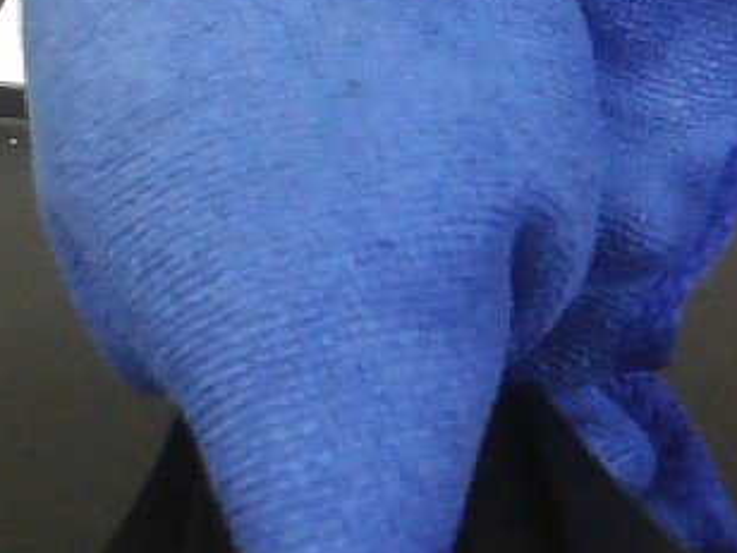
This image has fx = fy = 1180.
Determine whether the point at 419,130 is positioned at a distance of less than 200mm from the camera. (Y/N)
Y
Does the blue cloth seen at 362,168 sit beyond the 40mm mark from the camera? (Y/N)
Y
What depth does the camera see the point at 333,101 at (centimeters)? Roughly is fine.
10cm
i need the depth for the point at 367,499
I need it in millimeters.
87mm
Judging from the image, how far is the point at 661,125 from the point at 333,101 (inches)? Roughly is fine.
2in
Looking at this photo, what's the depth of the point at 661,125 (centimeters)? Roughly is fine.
13cm
